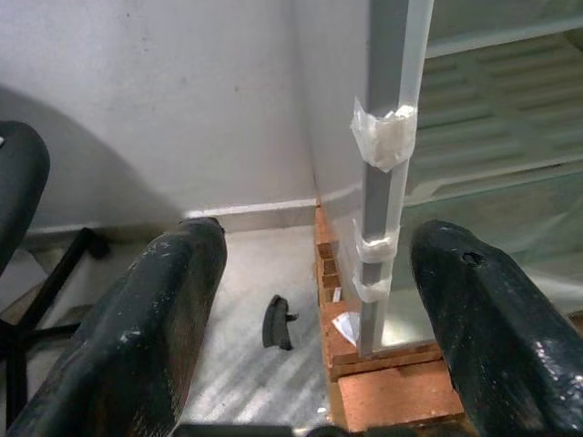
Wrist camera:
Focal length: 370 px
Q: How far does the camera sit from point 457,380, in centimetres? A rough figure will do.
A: 8 cm
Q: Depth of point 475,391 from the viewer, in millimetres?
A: 70 mm
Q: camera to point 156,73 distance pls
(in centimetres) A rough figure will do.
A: 67 cm
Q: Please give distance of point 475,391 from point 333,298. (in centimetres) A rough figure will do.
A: 71 cm
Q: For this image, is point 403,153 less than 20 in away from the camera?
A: yes
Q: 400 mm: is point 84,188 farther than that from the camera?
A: yes
